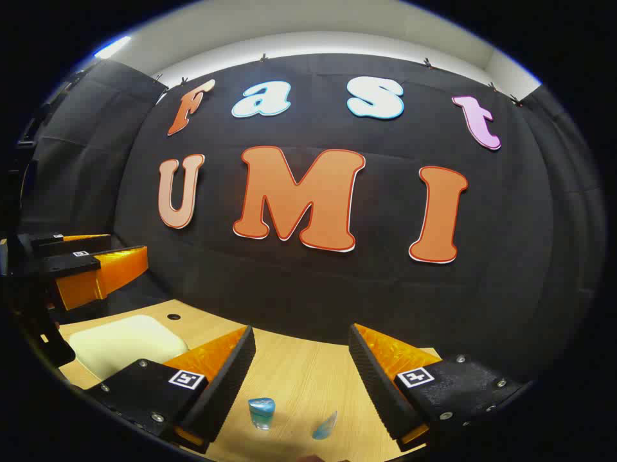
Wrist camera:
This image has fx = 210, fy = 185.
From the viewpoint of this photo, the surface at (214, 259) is 0.66 m away.
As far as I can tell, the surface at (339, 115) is 0.56 m from the camera.
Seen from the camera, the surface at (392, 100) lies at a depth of 0.52 m.
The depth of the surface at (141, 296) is 0.75 m.
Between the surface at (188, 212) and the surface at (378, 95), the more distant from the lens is the surface at (188, 212).
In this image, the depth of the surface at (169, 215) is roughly 0.70 m.
